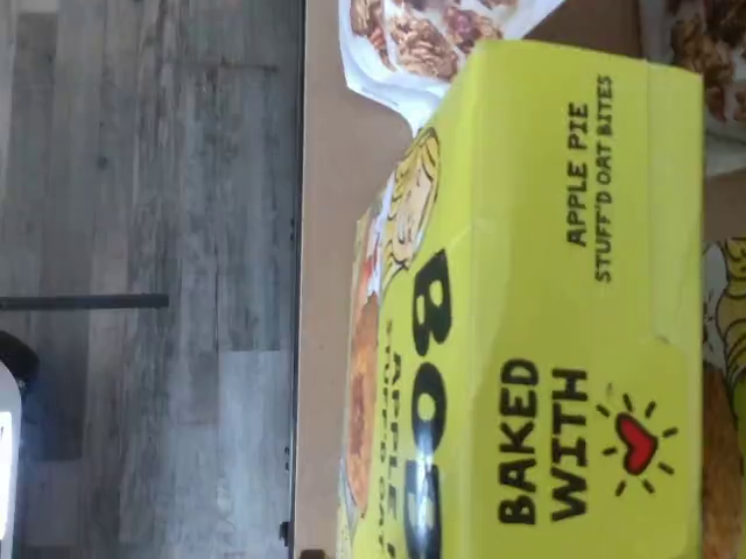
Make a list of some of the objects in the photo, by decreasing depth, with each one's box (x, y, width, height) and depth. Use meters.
white granola bag: [339, 0, 225, 133]; 0.249 m
yellow snack box: [337, 42, 366, 517]; 0.127 m

